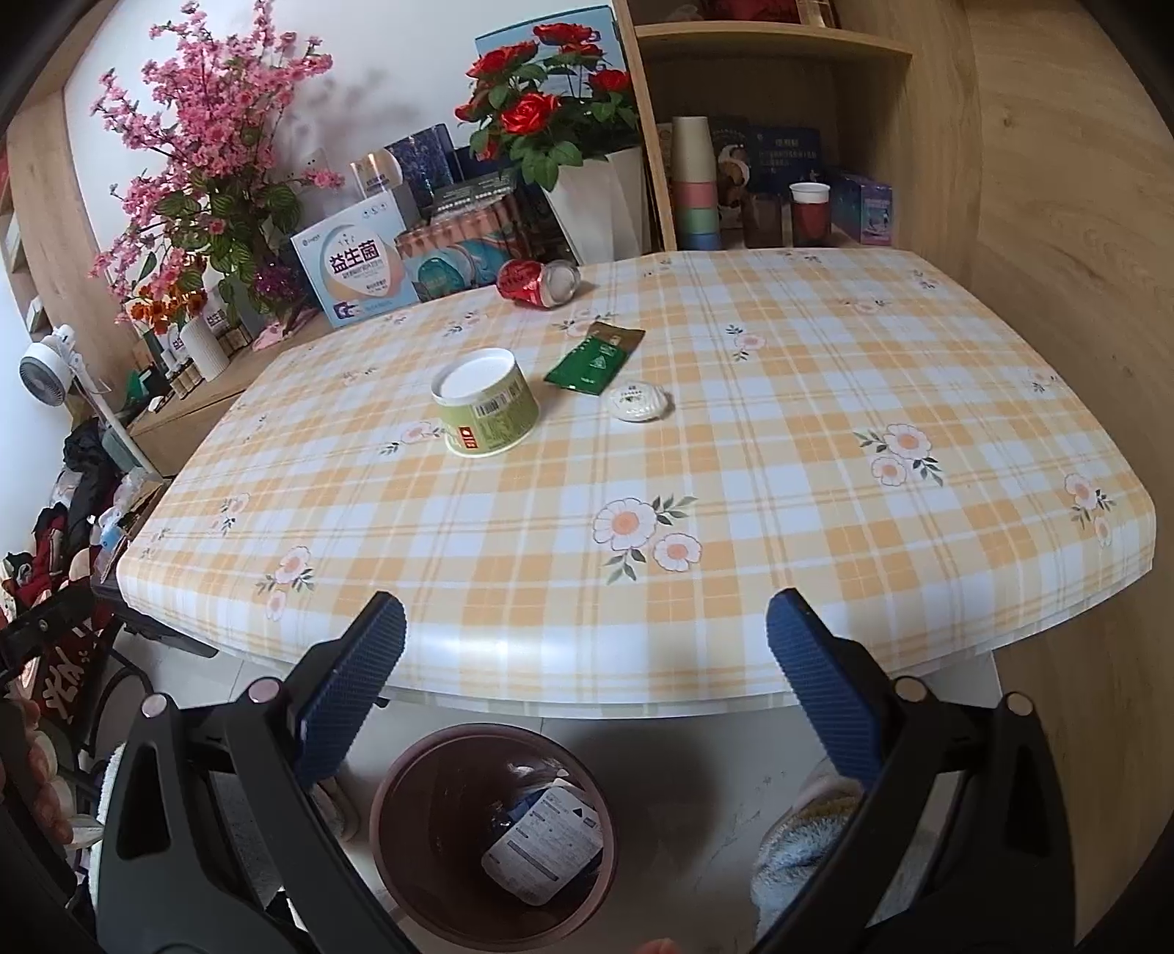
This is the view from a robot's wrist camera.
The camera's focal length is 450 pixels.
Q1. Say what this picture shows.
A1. A table with a yellow and white checked floral cover holds a few small items, including a green tub, a red can and a green packet, with a bin on the floor in front of it.

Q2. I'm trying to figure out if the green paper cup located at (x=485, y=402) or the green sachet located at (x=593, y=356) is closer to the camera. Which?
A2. the green paper cup

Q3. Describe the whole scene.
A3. A table with a checked, flower-patterned cover stands in a room with wooden shelving, with a green tub, a red can, a green packet and a small white round item on top. Behind it are pink and red flowers, boxes and a shelf holding stacked cups. Two black gripper fingers with blue pads reach in from the bottom, and a dark reddish bin with some rubbish in it sits on the floor between them.

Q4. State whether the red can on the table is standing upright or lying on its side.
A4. Lying on its side

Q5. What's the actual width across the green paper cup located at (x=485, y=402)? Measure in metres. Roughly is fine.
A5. 0.08 m

